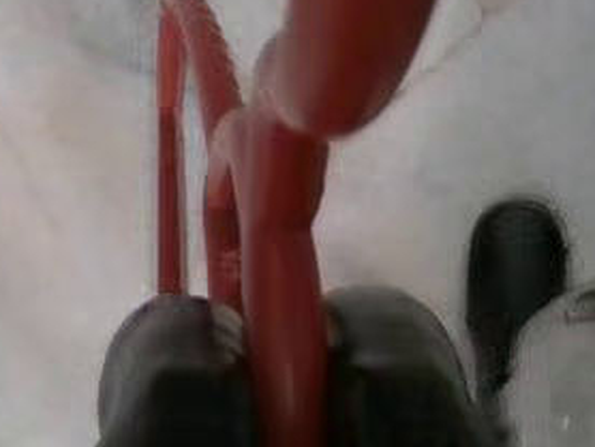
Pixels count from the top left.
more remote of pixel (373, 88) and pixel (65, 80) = Pixel (65, 80)
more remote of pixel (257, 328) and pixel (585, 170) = Pixel (585, 170)
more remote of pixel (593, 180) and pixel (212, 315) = Pixel (593, 180)
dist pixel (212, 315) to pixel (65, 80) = 59cm
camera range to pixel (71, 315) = 65cm
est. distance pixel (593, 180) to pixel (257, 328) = 61cm
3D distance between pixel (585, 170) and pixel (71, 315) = 39cm
